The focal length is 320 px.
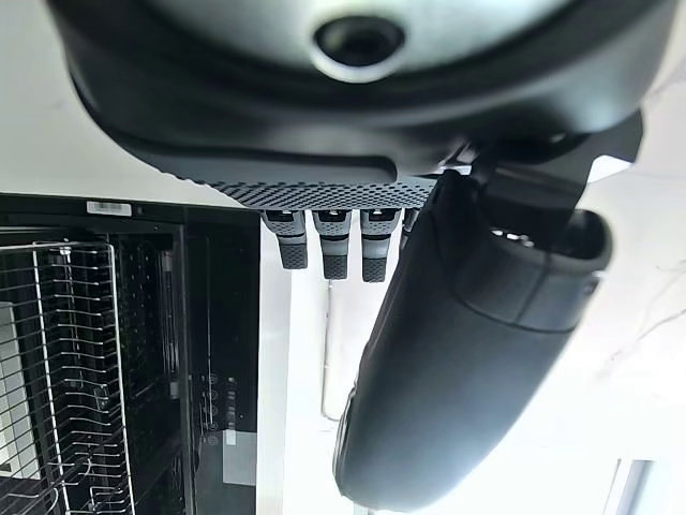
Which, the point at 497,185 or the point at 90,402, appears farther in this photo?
the point at 90,402

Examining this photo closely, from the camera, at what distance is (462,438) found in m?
0.080

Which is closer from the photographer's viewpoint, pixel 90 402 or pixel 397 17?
pixel 397 17

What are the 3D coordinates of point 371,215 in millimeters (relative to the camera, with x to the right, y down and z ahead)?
(6, -25, 148)

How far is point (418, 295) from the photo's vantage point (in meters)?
0.071

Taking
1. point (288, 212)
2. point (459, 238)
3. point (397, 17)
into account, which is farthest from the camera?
point (288, 212)

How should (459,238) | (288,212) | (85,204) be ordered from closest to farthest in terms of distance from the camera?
(459,238)
(288,212)
(85,204)

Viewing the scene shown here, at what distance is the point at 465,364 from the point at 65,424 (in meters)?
0.694

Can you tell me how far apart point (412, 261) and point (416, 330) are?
15 mm

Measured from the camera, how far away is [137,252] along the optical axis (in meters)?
0.463

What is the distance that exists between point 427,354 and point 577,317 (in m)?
0.030

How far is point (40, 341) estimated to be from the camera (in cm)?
48.2

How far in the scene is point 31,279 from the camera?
0.455m

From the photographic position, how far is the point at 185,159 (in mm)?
62

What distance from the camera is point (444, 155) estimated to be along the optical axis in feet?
0.206

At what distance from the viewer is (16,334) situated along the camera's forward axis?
474mm

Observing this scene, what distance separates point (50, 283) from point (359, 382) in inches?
22.65

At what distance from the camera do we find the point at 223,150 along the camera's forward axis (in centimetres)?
6.1

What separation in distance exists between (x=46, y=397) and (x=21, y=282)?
0.185 m

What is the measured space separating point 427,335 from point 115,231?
1.714 feet

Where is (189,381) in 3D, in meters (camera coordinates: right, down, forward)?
(-0.265, 0.174, 0.505)

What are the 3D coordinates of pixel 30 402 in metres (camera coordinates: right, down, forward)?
(-0.511, 0.208, 0.494)

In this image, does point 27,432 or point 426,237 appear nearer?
point 426,237
